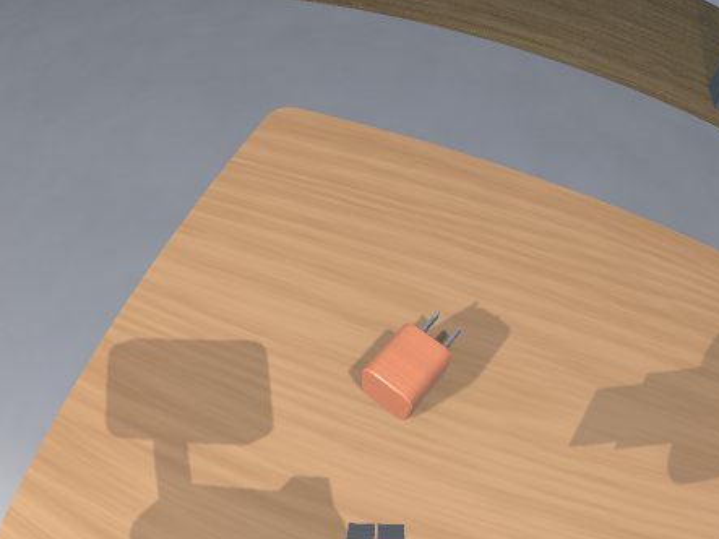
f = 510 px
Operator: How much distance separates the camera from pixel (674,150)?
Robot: 355 mm
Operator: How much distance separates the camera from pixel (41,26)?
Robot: 455 mm
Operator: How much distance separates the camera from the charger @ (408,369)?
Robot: 206 mm
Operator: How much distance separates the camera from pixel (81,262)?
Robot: 267 mm
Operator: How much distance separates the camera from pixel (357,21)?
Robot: 435 mm
